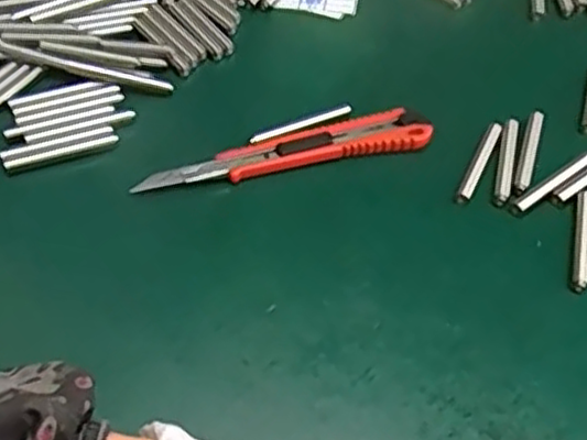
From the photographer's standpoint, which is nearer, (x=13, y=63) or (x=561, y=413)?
(x=561, y=413)

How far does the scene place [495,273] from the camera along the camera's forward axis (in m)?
0.36

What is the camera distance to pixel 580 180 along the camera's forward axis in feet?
1.28

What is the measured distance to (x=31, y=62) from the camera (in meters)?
0.45

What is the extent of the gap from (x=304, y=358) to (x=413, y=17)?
263 millimetres

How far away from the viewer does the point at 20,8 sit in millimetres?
480

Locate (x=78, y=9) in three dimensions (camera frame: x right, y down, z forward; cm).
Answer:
(-13.2, -13.0, 47.8)

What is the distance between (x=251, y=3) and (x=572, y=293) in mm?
274

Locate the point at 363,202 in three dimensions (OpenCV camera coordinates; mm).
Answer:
(35, -8, 388)

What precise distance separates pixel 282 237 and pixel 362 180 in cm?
5.5

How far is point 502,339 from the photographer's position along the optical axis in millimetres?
334

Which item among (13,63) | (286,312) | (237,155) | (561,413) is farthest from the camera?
(13,63)

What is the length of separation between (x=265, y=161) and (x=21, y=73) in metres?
0.16

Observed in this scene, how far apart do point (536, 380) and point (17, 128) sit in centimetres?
29.0

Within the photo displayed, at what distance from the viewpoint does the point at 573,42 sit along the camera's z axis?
475mm

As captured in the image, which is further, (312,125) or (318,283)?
(312,125)

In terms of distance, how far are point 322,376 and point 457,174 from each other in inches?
5.39

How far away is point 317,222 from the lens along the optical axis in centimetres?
38.0

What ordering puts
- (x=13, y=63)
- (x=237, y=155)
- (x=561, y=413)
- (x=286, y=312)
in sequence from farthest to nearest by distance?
(x=13, y=63) → (x=237, y=155) → (x=286, y=312) → (x=561, y=413)

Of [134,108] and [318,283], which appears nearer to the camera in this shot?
[318,283]

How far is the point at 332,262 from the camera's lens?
36.4cm

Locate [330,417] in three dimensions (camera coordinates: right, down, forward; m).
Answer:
(0.015, 0.079, 0.308)

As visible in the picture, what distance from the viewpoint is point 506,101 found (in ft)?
1.42
